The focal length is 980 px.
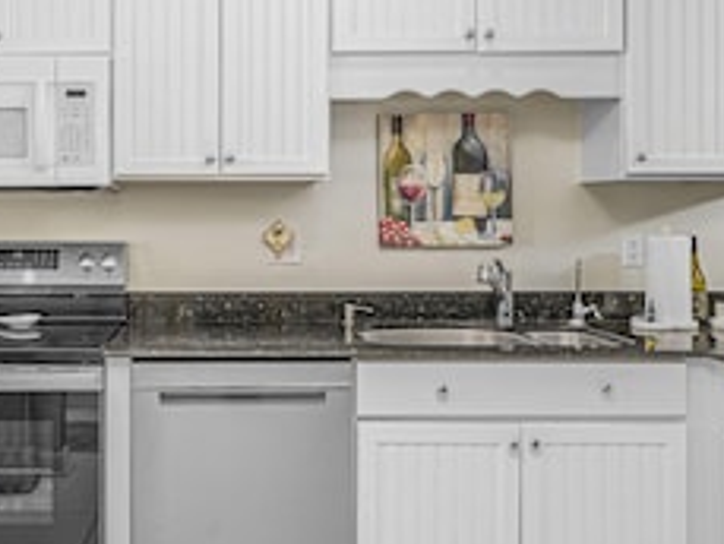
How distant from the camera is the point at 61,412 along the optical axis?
103 inches

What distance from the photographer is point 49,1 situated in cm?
288

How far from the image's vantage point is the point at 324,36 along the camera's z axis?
3.01m

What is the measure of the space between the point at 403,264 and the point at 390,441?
797 millimetres

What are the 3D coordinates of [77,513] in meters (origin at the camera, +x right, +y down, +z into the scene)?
(-0.78, 0.66, 2.63)

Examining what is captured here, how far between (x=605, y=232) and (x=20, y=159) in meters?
1.99

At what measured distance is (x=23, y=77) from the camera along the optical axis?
284cm

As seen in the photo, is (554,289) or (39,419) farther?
(554,289)

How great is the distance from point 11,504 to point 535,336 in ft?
5.59

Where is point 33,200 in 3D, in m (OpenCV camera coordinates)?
(-1.12, -0.24, 3.20)

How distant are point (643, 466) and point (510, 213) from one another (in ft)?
3.14

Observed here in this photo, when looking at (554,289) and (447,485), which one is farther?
(554,289)

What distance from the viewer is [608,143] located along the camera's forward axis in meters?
3.30

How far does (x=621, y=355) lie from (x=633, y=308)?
27.9 inches

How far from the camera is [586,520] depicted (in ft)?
9.51

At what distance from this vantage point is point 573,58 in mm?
3166

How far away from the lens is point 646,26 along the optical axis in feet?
10.4

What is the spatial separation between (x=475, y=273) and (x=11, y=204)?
1.60 metres

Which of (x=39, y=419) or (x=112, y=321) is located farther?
(x=112, y=321)

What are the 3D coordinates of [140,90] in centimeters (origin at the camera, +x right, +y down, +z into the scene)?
(-69, -57, 294)

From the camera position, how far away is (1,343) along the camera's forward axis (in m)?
2.66
